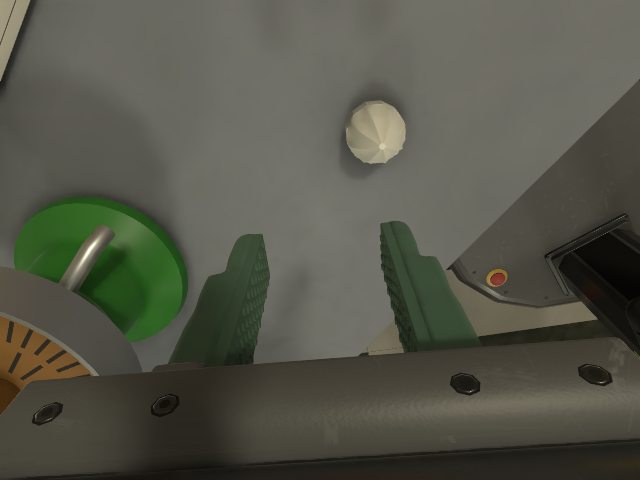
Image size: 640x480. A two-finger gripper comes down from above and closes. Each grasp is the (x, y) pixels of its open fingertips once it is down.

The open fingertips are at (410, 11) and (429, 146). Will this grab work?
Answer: No

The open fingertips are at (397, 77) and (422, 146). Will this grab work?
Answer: No

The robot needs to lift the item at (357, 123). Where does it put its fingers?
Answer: [[343, 84], [399, 175]]

